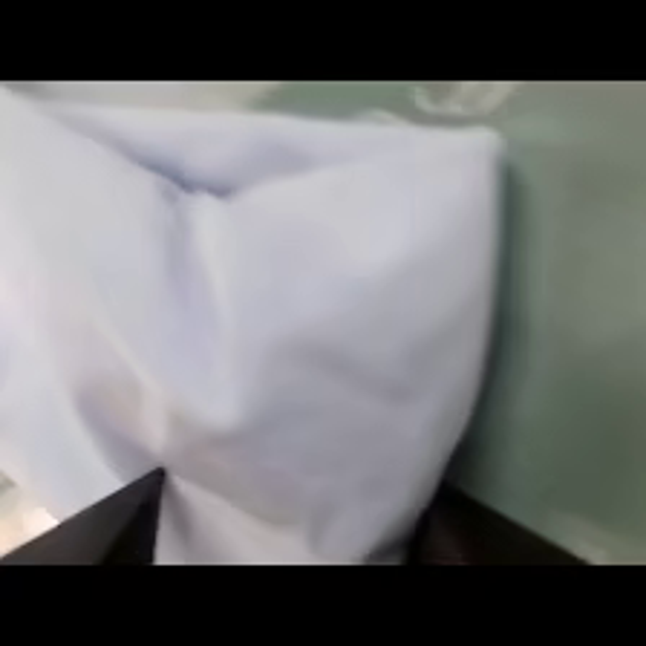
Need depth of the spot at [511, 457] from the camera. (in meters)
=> 0.142 m.
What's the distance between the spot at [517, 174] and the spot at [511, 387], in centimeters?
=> 4.2 cm.
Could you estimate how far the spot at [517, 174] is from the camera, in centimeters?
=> 12.5 cm.
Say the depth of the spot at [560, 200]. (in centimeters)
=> 12.1 cm.
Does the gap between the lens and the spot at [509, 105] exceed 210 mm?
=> No.
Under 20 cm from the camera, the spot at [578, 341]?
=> Yes.
